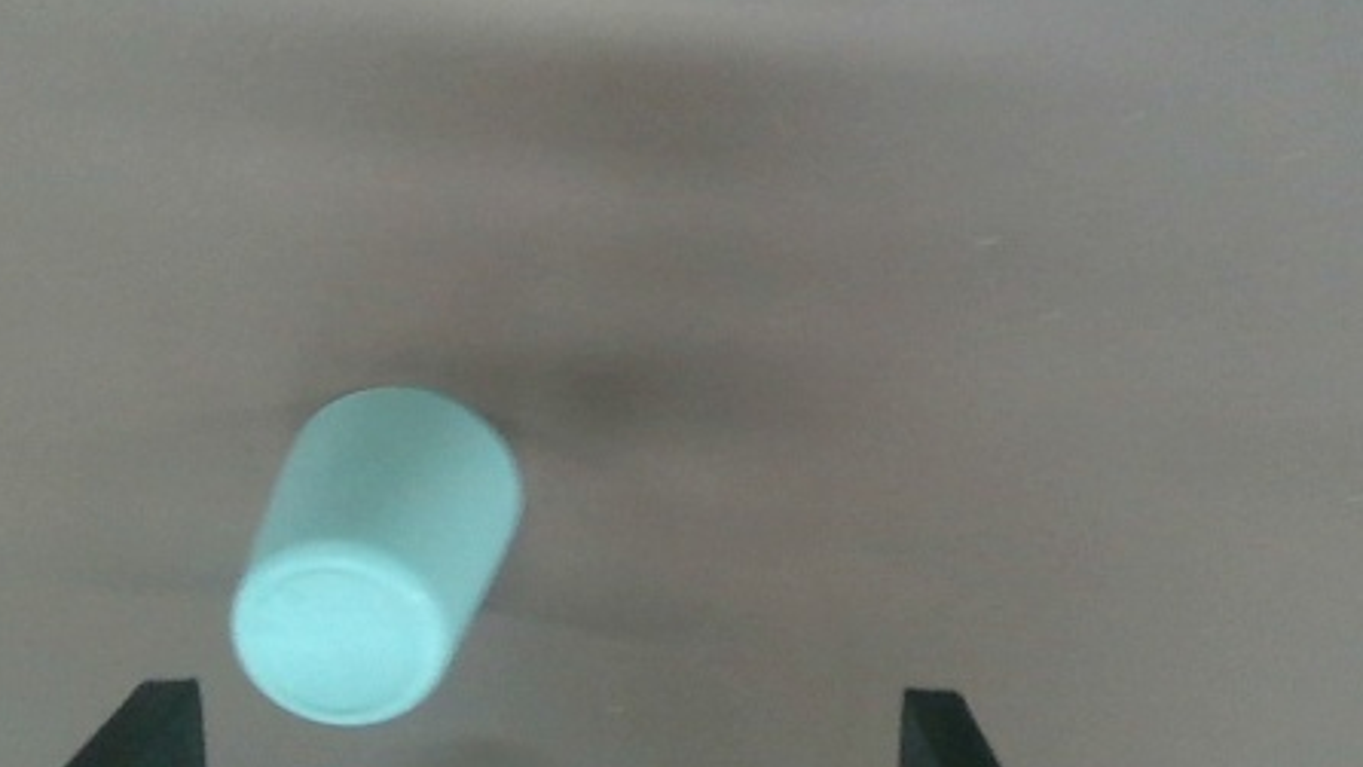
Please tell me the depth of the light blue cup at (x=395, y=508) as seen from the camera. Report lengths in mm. 312
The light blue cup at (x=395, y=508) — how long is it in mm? 97
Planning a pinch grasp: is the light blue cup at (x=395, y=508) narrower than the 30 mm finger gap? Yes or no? no
